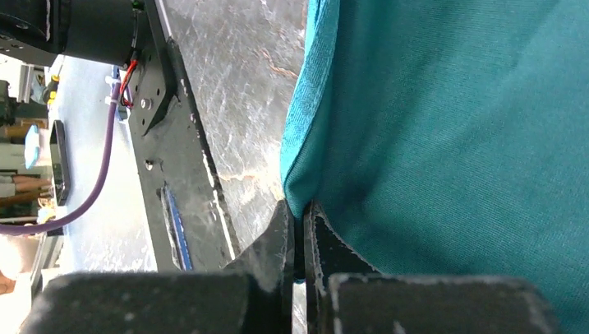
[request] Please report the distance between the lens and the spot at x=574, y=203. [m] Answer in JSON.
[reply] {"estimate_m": 0.099}
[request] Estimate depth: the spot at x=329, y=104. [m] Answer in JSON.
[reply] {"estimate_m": 0.138}
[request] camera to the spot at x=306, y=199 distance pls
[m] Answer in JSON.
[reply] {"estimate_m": 0.135}
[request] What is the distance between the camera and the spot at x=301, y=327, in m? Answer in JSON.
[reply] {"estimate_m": 0.086}
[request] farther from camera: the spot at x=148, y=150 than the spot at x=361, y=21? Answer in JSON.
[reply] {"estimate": true}
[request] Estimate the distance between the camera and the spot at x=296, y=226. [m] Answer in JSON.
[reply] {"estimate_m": 0.115}
